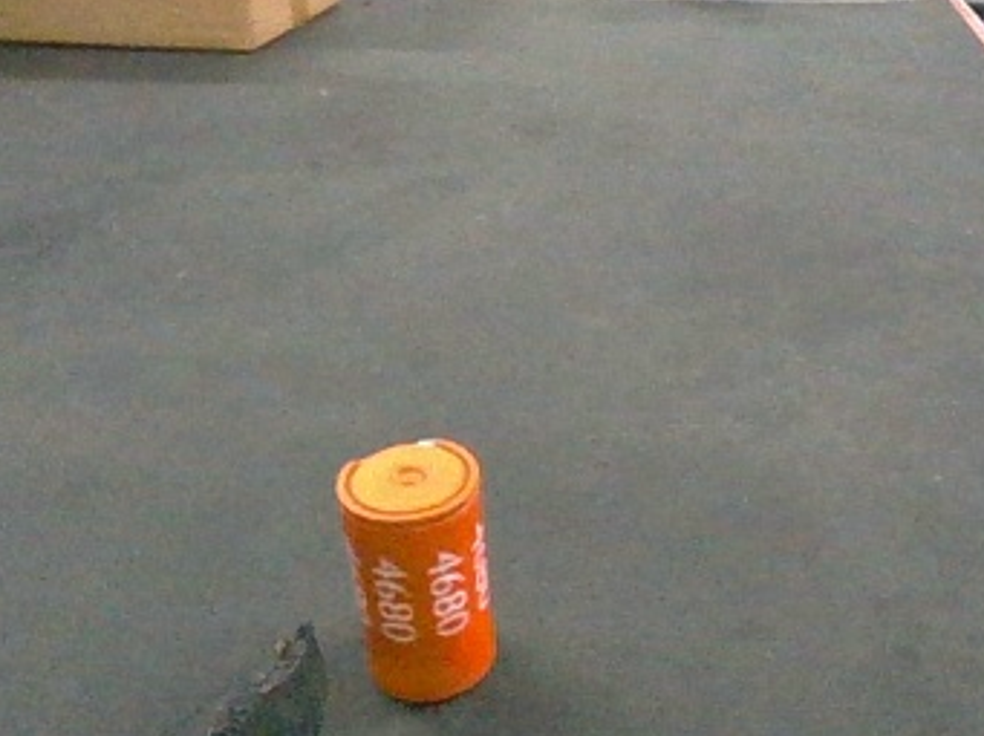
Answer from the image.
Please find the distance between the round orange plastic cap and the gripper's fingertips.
28.4 centimetres
